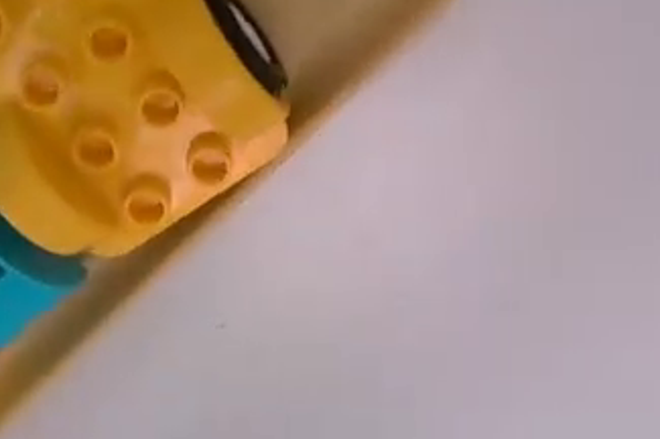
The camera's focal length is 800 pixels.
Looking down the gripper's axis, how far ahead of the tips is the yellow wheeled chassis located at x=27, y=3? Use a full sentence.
The axial distance from the jaws to the yellow wheeled chassis located at x=27, y=3 is 2.9 in.

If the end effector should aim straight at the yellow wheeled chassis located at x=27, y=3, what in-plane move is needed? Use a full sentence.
Along its own axes, the gripper should go toward the yellow wheeled chassis located at x=27, y=3 by 2.5 in to the left and 1.1 in up.

